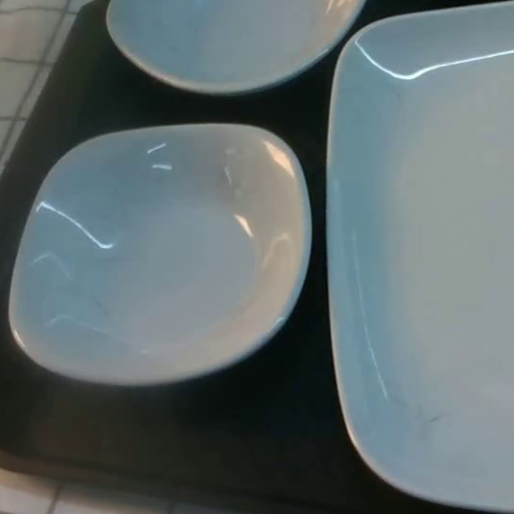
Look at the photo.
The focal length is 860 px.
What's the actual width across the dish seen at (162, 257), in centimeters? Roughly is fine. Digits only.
13
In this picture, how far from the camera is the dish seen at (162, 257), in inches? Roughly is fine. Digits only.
16
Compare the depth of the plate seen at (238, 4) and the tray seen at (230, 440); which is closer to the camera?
tray
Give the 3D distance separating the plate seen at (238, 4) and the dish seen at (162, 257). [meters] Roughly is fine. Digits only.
0.16
